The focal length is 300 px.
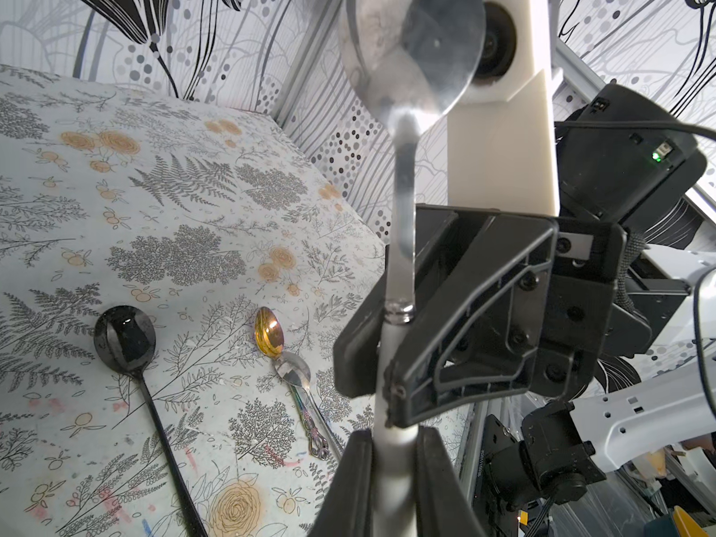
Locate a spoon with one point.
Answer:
(402, 223)

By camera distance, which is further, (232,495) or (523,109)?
(232,495)

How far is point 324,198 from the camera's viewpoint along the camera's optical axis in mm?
644

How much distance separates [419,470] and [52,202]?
1.360 feet

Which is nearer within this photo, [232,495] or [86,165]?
[232,495]

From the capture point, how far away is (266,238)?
46.9cm

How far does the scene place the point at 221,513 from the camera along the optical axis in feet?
0.800

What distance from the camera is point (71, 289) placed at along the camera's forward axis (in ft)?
0.949

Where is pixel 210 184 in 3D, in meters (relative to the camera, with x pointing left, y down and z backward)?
(0.213, -0.116, -0.471)

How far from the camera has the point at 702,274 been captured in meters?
0.188

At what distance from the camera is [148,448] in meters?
0.247

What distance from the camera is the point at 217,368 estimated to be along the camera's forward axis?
0.312 meters

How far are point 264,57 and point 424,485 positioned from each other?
749 millimetres

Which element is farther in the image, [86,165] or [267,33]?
[267,33]

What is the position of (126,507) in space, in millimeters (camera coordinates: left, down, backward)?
(154, 151, -222)

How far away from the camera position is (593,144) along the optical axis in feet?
0.496

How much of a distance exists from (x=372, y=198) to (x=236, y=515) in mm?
604

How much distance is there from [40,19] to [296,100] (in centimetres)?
42.4
